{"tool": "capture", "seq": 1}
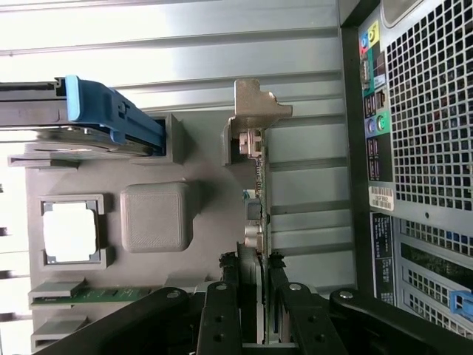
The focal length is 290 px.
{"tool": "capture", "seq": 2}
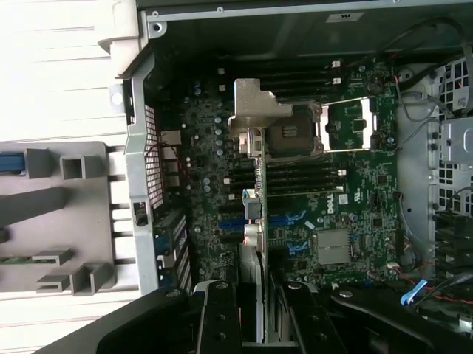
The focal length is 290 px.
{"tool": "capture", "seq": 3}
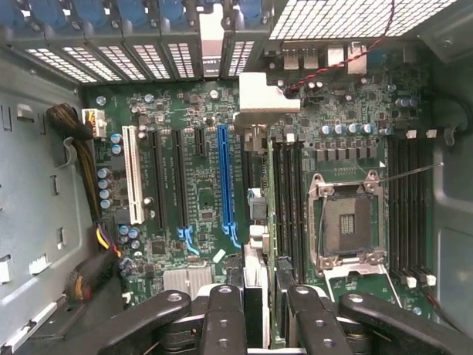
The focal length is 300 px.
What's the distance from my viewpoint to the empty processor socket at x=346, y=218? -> 29.4cm
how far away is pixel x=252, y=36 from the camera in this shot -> 17.7cm
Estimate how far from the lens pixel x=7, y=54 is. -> 17.3cm
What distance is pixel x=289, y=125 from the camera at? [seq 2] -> 37.7cm
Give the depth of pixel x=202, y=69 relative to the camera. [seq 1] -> 26.5cm
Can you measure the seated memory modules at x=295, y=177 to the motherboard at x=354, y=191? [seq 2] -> 8.2cm
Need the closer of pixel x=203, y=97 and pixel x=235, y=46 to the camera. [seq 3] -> Pixel x=235, y=46
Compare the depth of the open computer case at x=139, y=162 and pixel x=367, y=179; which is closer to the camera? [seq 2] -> The open computer case at x=139, y=162
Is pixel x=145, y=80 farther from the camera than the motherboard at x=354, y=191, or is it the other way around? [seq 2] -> The motherboard at x=354, y=191
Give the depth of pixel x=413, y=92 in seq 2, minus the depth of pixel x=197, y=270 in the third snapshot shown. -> 11.0cm
